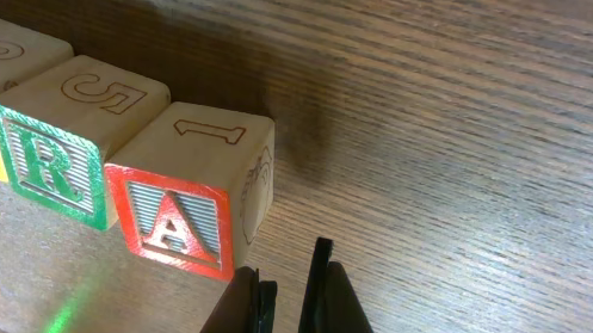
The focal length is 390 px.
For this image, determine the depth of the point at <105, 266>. The distance from the camera to the point at <105, 266> is 16.7 cm.
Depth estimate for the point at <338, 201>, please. The point at <338, 201> has a depth from the camera of 11.0 cm.
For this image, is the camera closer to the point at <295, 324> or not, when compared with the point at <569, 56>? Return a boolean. false
